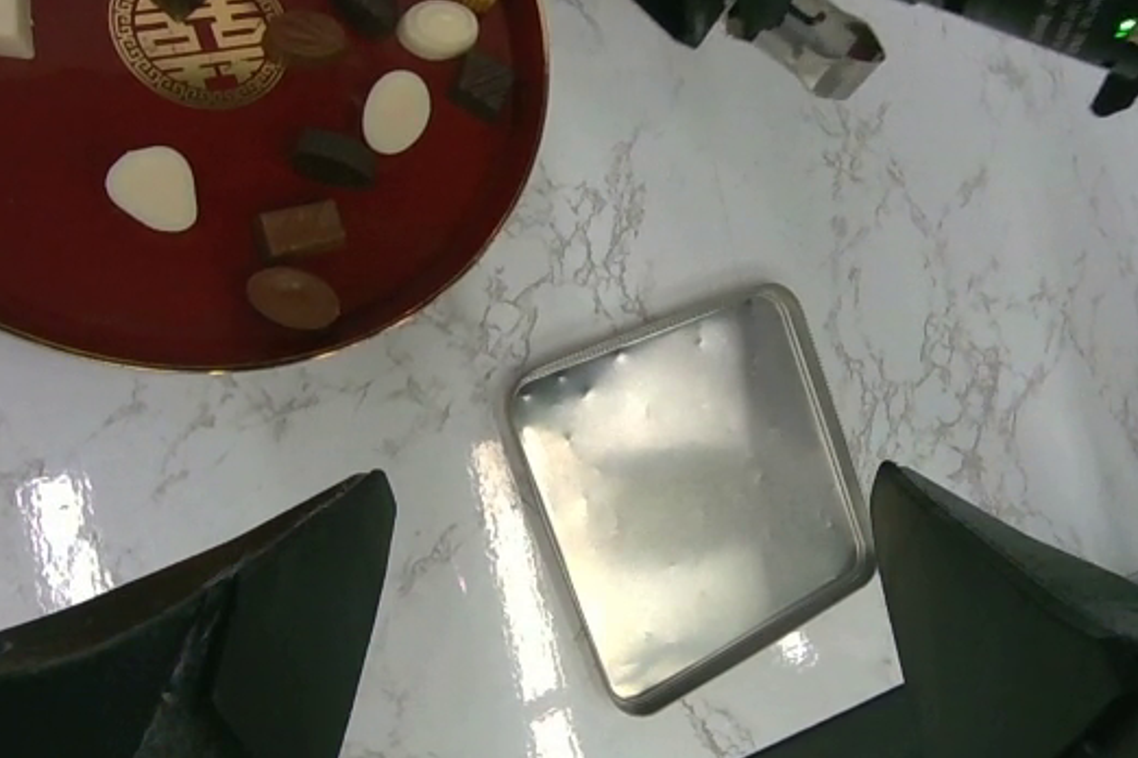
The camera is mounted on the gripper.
Question: Does the part of the red dish at x=57, y=273 fall inside the left half of the frame?
Answer: Yes.

Question: Which half of the frame is the worse place to drop a tool that must not touch the part of the red dish at x=57, y=273, right or left?
Answer: Left.

